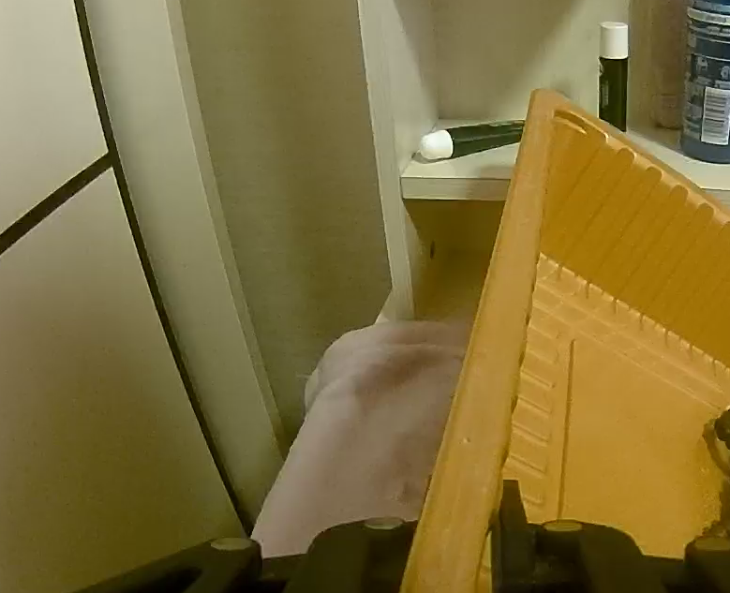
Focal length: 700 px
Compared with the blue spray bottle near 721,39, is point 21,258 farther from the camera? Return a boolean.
true
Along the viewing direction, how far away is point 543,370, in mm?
Point 543,370 sits about 252 millimetres away.
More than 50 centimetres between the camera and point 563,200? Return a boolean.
false
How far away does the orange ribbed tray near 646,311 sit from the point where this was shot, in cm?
It's about 31.9 centimetres away.
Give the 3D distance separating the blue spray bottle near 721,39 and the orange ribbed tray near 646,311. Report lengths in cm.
Approximately 14.6 centimetres.
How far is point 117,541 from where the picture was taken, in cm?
I'd say 50.3 centimetres.
